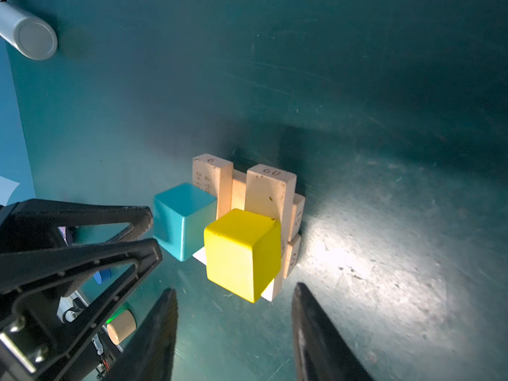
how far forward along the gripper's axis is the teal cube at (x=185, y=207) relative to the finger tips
2.2 in
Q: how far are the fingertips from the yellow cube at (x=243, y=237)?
1.2 in
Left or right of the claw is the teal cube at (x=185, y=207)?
left
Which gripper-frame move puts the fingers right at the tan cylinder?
5.8 in to the left; 10.4 in down; 5.8 in forward
